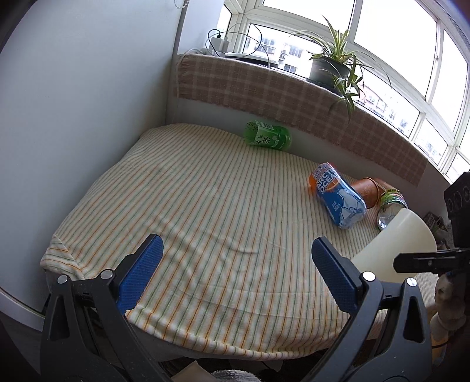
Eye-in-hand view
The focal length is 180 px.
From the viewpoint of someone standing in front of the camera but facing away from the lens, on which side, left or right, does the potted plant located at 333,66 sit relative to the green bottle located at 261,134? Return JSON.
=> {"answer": "right"}
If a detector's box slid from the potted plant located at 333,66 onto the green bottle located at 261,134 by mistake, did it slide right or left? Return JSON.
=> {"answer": "left"}
